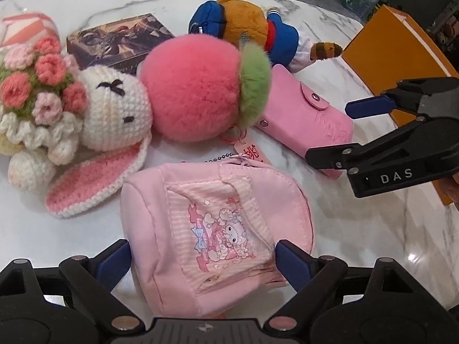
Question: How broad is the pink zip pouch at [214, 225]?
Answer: 8.0 cm

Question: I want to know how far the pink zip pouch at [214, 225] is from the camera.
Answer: 14.0 cm

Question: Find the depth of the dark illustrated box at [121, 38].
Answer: 19.8 cm

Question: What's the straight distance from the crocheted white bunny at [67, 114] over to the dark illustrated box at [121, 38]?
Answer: 11.7 cm

